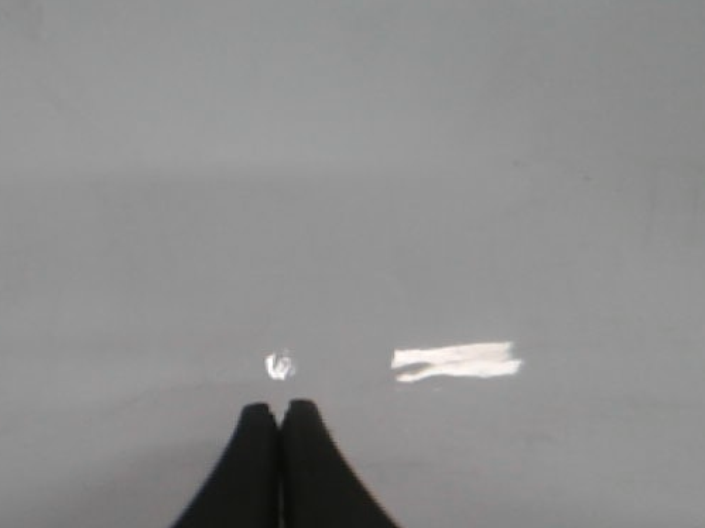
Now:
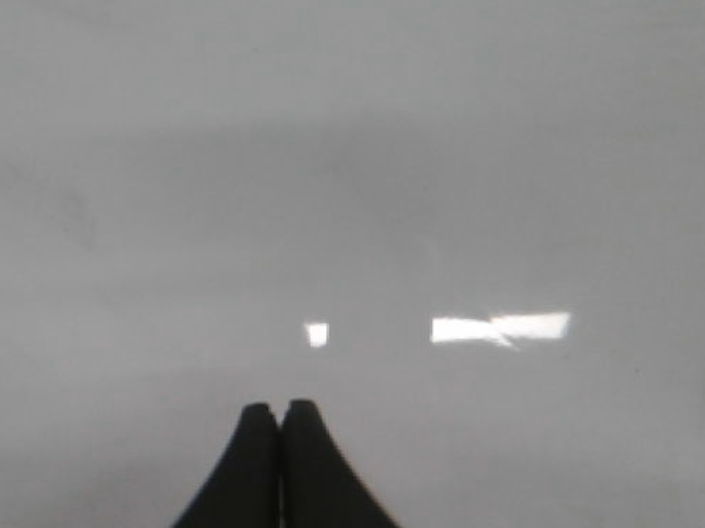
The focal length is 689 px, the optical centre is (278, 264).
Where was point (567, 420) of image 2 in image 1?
[517, 233]
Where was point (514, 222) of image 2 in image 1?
[477, 30]
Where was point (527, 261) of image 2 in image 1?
[487, 71]
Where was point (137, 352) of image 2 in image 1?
[80, 154]
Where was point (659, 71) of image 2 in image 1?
out of view
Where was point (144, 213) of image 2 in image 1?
[98, 8]
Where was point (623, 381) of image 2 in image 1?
[576, 195]
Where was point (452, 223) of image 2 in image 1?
[415, 29]
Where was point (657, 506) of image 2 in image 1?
[604, 324]
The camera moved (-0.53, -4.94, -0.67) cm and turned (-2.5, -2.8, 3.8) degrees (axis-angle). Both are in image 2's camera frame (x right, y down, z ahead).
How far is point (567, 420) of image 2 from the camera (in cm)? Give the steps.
Same point in image 1: (517, 233)
Lens distortion: small
Without the rotation = (517, 233) rotated by (2.5, 2.8, -3.8) degrees = (553, 185)
Parallax in y = 185 − 420 = -235 px
Pixels from centre = 185 − 264 = -79 px
Depth = (focal length × move down − pixels from centre × move ahead) / parallax = (689 × (-4.94) − (-79) × (-0.67)) / (-235) = (-3403.66 − 52.93) / (-235) = -3456.59 / (-235) = 14.7 cm
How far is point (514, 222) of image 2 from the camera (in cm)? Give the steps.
Same point in image 1: (477, 30)
Lens distortion: small
Without the rotation = (477, 30) rotated by (2.5, 2.8, -3.8) degrees = (500, -22)
Parallax in y = -22 − 222 = -244 px
Pixels from centre = -22 − 264 = -286 px
Depth = (focal length × move down − pixels from centre × move ahead) / parallax = (689 × (-4.94) − (-286) × (-0.67)) / (-244) = (-3403.66 − 191.62) / (-244) = -3595.28 / (-244) = 14.7 cm
